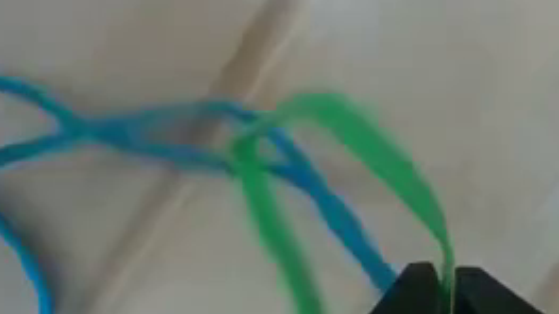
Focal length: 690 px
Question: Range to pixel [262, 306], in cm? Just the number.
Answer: 17.1

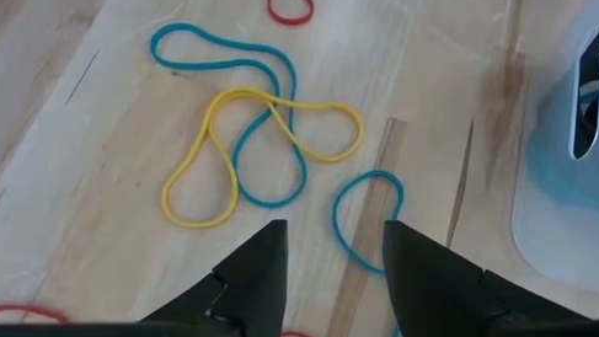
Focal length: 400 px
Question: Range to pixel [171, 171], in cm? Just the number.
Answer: 20.3

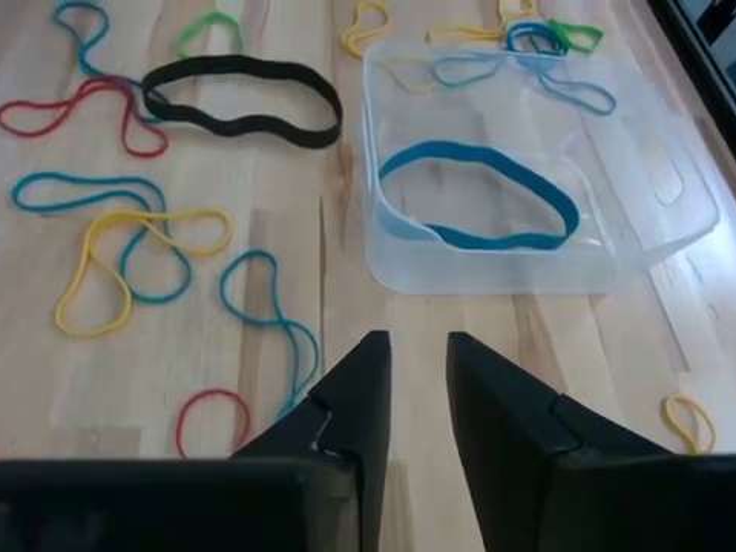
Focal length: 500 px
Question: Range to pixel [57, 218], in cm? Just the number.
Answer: 29.6

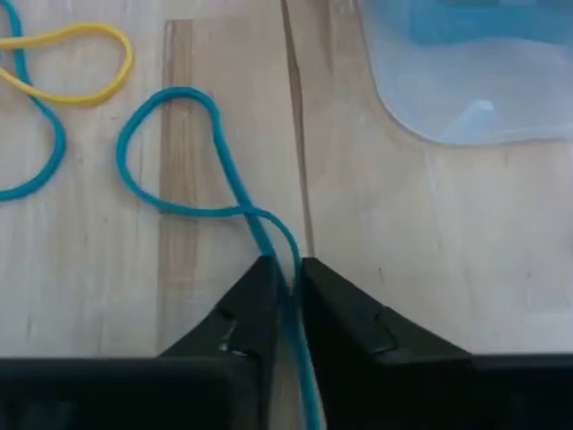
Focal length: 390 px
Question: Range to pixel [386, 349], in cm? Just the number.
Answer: 6.2

